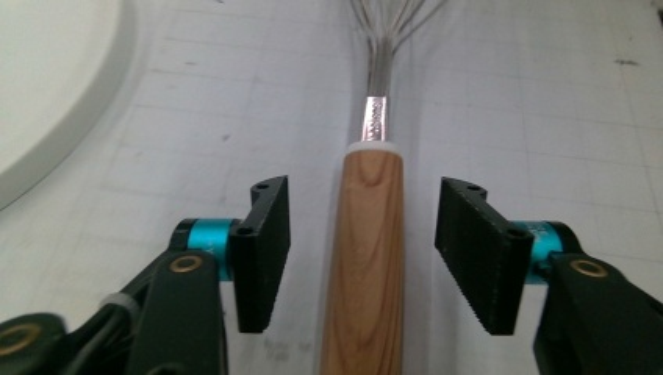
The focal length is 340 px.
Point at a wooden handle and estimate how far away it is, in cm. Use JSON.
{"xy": [361, 344], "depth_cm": 9.3}
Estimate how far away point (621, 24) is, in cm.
16.8
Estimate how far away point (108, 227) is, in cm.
12.5
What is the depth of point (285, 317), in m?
0.114
